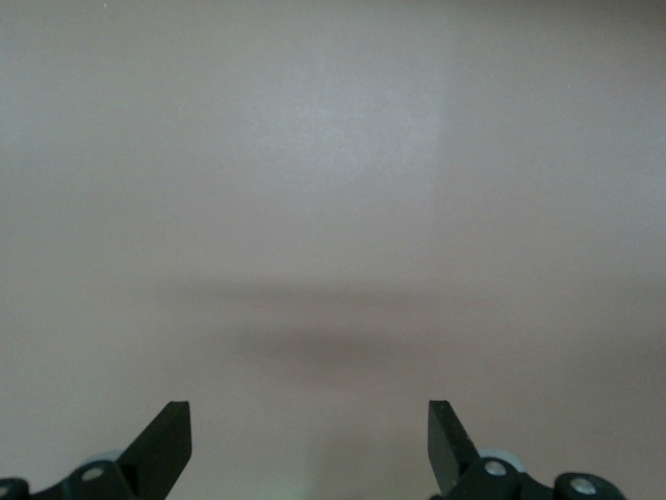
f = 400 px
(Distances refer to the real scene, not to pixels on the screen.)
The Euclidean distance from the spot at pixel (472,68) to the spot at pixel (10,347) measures 828 mm.
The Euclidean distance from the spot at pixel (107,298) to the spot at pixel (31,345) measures 149 mm.
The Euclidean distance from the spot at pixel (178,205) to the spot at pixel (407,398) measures 471 mm.
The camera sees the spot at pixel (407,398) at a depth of 656 mm.
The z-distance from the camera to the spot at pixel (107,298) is 626 mm.
